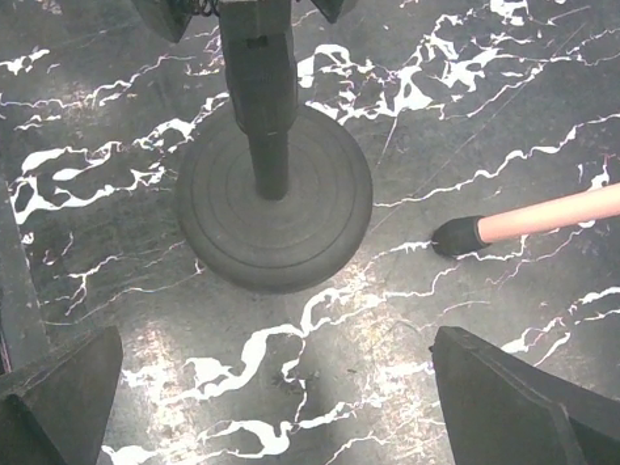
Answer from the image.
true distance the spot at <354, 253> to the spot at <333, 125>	8 centimeters
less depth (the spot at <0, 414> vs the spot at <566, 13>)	The spot at <0, 414>
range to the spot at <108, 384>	13 centimeters
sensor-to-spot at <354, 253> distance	32 centimeters
